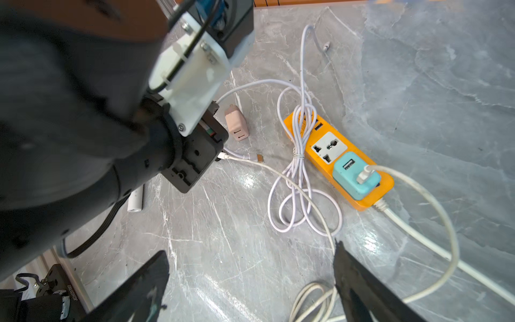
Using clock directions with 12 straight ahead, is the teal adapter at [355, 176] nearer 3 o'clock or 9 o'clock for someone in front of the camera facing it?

9 o'clock

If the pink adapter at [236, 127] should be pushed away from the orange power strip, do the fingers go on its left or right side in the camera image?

Right

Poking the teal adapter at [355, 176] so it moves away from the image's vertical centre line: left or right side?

Left

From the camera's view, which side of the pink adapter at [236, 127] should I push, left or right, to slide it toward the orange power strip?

Left

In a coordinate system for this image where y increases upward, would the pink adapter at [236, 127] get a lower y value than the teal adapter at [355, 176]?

No

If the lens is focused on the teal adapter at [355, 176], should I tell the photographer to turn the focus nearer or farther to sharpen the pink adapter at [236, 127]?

Farther

